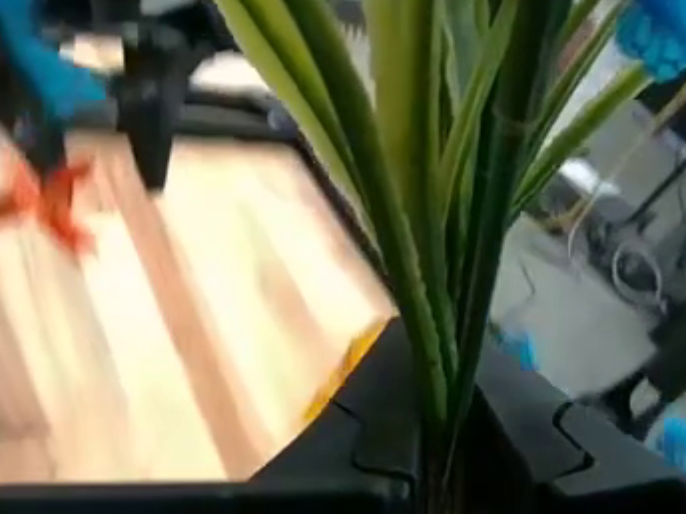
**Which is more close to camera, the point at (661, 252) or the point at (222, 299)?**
The point at (222, 299)

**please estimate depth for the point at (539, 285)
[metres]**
About 2.43m

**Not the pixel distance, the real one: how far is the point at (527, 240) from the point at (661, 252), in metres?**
About 0.71m

